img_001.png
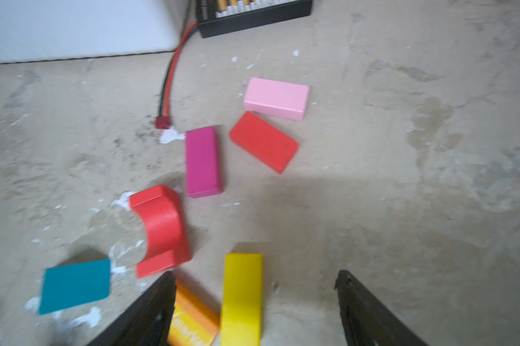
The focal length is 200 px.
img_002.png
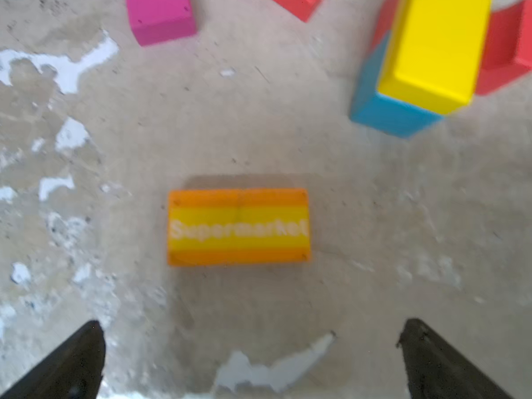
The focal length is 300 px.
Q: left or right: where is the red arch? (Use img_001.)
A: left
